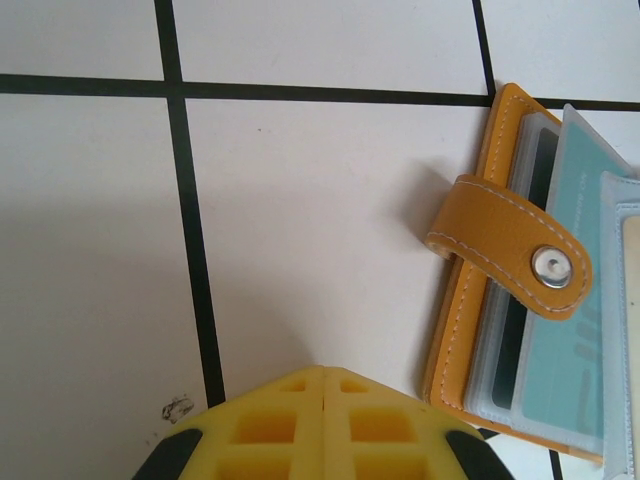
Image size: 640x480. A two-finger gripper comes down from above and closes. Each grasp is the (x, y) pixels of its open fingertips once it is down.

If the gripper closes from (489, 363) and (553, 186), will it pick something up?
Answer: Yes

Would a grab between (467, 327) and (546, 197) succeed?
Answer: Yes

